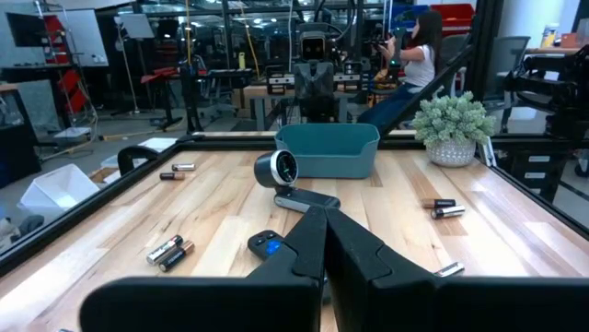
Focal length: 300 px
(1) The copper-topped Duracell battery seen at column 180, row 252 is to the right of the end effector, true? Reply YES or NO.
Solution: NO.
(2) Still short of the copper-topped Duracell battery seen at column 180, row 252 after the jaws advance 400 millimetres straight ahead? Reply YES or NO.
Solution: NO.
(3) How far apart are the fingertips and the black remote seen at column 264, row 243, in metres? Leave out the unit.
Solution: 0.272
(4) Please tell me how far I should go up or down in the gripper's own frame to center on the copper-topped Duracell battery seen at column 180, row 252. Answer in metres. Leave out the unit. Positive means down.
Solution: 0.169
